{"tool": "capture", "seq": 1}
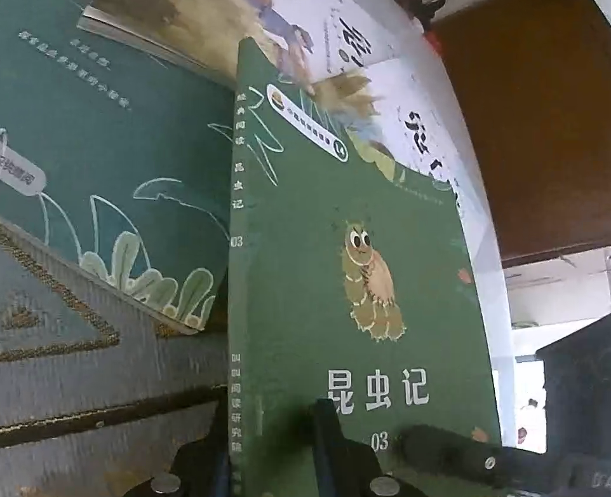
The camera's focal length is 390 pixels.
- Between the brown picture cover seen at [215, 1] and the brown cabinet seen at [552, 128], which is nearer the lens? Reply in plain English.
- The brown picture cover is nearer the lens.
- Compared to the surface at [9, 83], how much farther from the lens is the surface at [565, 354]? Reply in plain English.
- That's about 117 millimetres.
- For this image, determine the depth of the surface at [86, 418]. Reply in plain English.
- Estimated at 88 millimetres.
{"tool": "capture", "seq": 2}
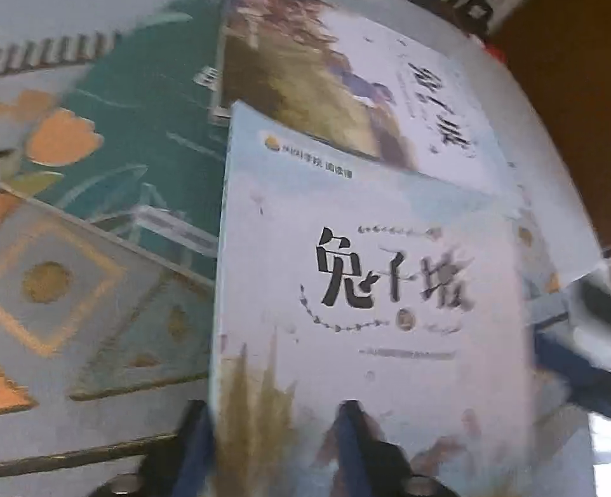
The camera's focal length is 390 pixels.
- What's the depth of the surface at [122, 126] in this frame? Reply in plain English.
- I'd say 158 millimetres.
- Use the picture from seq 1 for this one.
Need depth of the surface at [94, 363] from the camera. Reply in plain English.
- The depth is 94 millimetres.
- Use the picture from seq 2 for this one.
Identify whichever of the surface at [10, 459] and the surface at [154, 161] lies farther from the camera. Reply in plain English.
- The surface at [154, 161] lies farther out.
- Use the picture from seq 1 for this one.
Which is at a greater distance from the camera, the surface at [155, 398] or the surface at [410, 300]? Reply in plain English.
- The surface at [410, 300].
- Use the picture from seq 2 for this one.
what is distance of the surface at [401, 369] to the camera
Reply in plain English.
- 162 millimetres from the camera.
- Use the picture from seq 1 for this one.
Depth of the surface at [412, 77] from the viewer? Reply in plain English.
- Estimated at 295 millimetres.
